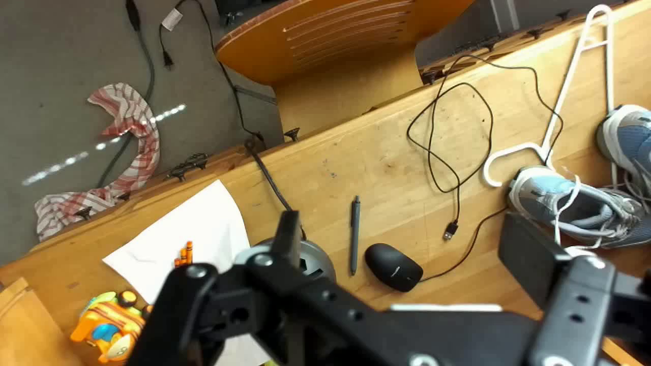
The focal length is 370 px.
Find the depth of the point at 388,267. around 0.61 m
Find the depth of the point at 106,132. around 1.21 m
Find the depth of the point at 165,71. around 1.20 m
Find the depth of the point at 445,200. around 0.62 m
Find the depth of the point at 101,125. around 1.22 m
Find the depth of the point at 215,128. around 1.25 m
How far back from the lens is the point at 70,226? around 0.65 m
